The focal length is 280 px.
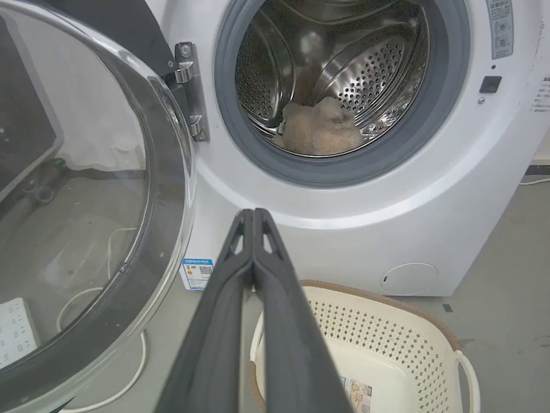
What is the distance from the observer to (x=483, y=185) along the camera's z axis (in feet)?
1.506

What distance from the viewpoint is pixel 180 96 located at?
0.357 metres

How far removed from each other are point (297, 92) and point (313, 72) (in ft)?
0.208

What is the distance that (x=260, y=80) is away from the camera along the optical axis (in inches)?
29.26

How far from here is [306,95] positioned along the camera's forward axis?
762 mm

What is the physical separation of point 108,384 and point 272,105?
2.493ft

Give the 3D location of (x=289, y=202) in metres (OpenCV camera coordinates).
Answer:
(0.026, -0.007, 0.513)

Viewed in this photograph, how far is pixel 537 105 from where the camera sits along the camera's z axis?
0.377 m

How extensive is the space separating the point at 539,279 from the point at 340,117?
0.656 meters

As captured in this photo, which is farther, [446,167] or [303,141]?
[303,141]

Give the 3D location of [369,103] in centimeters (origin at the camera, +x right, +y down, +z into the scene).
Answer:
(23.7, -25.7, 70.7)

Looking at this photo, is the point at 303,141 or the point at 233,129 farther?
the point at 303,141

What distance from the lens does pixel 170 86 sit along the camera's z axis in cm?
34.1

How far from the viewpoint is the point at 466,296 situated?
0.681 m

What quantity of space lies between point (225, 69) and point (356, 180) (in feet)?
0.900

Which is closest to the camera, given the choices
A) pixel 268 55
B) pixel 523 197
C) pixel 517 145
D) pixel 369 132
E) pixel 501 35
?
pixel 501 35

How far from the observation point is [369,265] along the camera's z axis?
0.586 m

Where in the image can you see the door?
(24, 201)
